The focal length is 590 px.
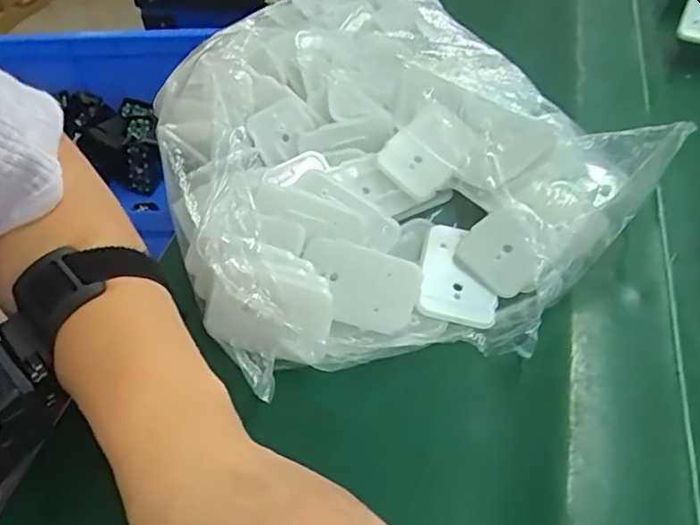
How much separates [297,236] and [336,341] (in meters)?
0.072

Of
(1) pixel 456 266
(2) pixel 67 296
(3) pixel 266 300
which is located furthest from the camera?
(1) pixel 456 266

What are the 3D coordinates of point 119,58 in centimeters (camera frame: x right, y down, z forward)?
(-31.7, -28.1, 80.3)

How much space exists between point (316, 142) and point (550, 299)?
6.87 inches

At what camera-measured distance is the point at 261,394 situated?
288 mm

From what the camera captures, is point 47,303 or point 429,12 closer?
point 47,303

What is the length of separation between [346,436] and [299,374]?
40 mm

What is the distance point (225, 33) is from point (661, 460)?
1.261 ft

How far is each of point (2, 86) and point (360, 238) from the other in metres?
0.189

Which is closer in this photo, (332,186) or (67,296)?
(67,296)

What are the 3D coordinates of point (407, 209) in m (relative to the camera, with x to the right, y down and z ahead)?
(0.035, -0.032, 0.361)

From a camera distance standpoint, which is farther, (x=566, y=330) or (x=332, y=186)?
(x=332, y=186)

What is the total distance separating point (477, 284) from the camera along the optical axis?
324mm

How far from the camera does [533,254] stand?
12.47 inches

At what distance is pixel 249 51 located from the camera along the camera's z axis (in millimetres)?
416

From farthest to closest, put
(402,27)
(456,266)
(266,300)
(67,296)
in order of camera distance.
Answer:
1. (402,27)
2. (456,266)
3. (266,300)
4. (67,296)

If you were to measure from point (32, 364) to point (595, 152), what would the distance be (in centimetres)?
30.2

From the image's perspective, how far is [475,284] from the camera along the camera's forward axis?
0.324m

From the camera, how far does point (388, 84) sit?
0.382 m

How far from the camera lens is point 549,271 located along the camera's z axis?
315 millimetres

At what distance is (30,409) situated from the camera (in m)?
0.246

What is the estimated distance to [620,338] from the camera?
30.0 centimetres

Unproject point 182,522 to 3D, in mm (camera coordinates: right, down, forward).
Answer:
(-56, 86, 194)
